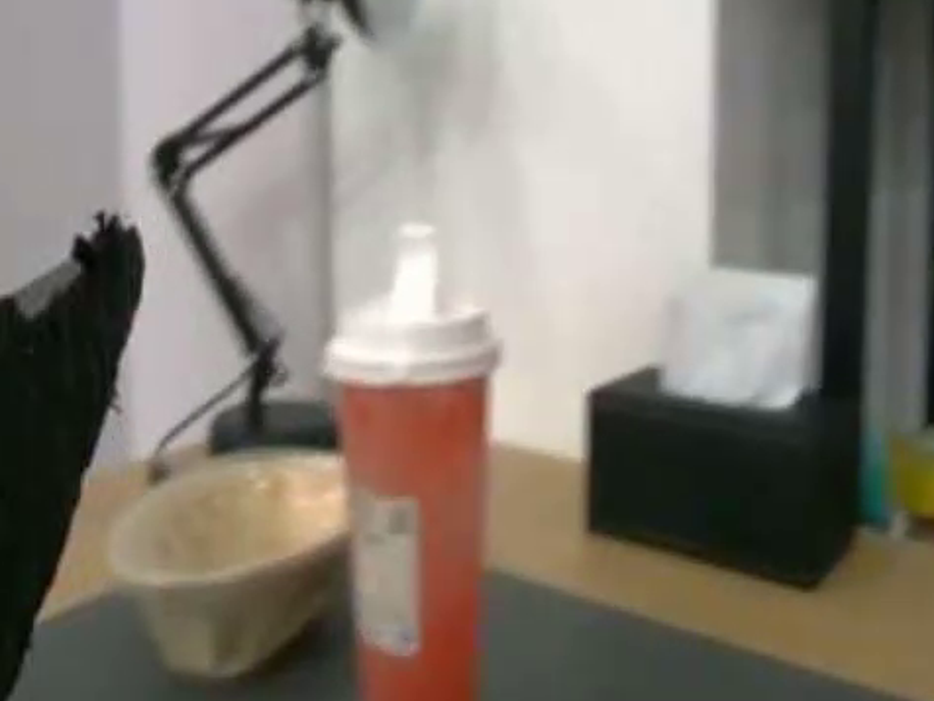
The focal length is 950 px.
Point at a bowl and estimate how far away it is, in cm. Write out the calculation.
Location: (252, 515)
Endpoints: (199, 464), (288, 641)
Apparent size = √((288 - 199)² + (641 - 464)²) = 198 px
Real size ≈ 13.9 cm
Distance = focal length × real size / apparent size = 950 × 13.9 / 198 = 66.7 cm
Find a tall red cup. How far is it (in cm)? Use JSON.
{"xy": [409, 358], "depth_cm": 44.8}
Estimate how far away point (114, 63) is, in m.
1.437
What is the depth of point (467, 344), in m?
0.462
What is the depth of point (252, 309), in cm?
108.8
